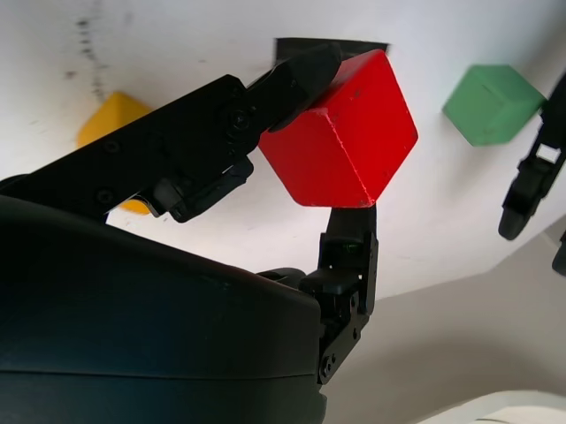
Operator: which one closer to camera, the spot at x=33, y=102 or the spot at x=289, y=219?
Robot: spot at x=33, y=102
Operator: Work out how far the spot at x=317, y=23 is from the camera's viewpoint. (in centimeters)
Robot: 21.1
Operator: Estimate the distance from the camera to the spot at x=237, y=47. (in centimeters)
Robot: 20.7
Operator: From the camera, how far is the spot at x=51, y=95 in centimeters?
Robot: 19.7
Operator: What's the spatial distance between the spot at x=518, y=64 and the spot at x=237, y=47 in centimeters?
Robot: 24.9
